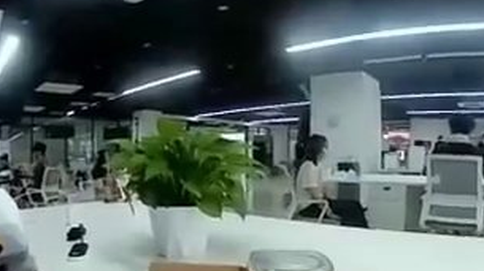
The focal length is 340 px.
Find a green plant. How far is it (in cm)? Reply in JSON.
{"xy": [176, 167], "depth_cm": 73.5}
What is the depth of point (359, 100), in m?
4.931
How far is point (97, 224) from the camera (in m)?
1.096
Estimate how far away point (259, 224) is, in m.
1.223
